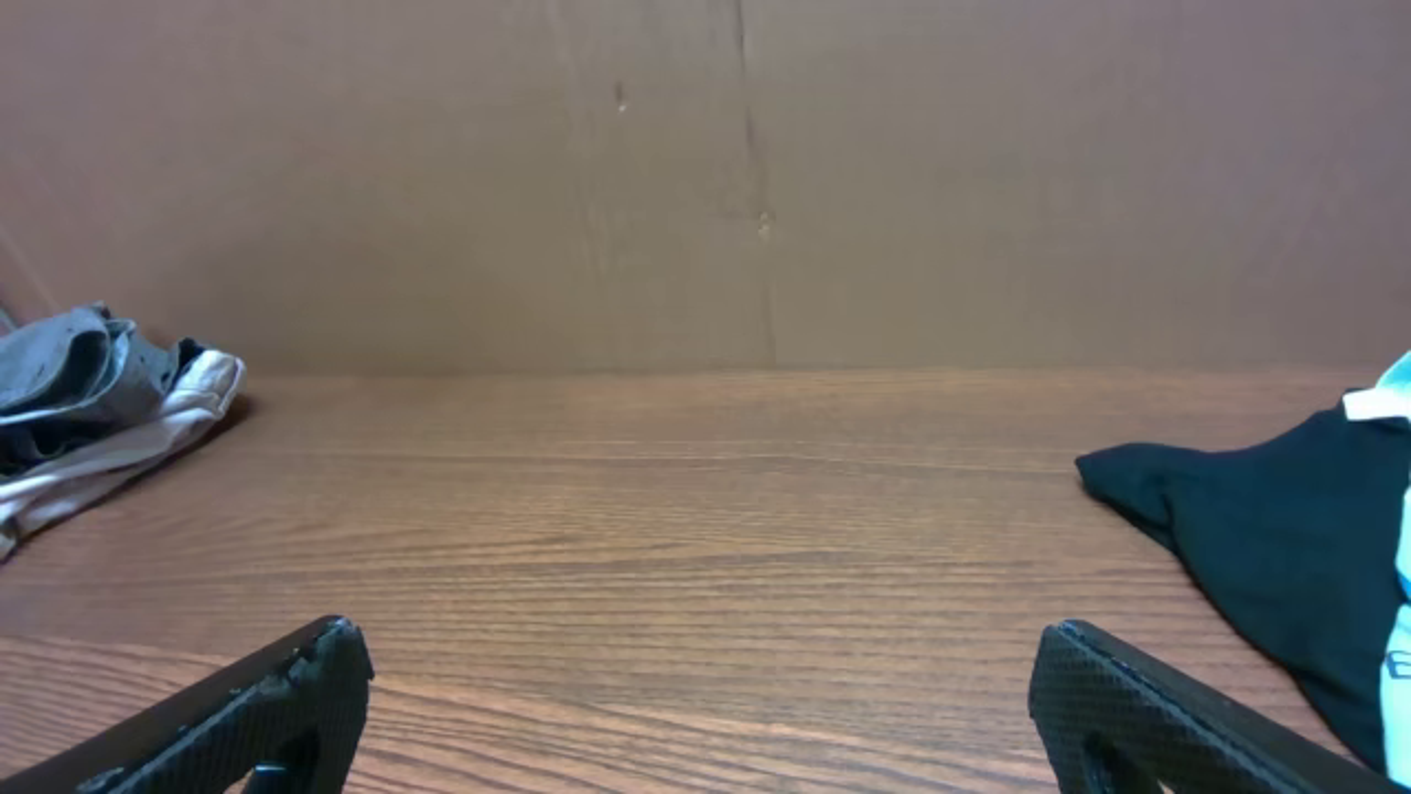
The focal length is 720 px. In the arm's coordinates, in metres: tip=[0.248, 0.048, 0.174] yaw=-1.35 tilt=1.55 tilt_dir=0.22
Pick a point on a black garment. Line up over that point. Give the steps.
Black garment: at (1275, 514)
Where the gripper would land: below the picture
Error right in the picture: about 0.268 m
Error up in the picture: about 0.221 m
Picture right, in the arm's axes = (cos(yaw), sin(yaw)) = (cos(-1.35), sin(-1.35)) = (0.219, -0.976)
Picture up, in the arm's axes = (-sin(yaw), cos(yaw)) = (0.976, 0.219)
Move = error right * picture right + error up * picture up = 0.268 * (0.219, -0.976) + 0.221 * (0.976, 0.219) = (0.274, -0.213) m
New position = tip + move = (0.248, 0.048) + (0.274, -0.213) = (0.522, -0.165) m
Distance to move = sqrt(0.274^2 + (-0.213)^2) = 0.347 m
Lined up before moving (within 0.02 m)? 0.347 >= 0.02, so no
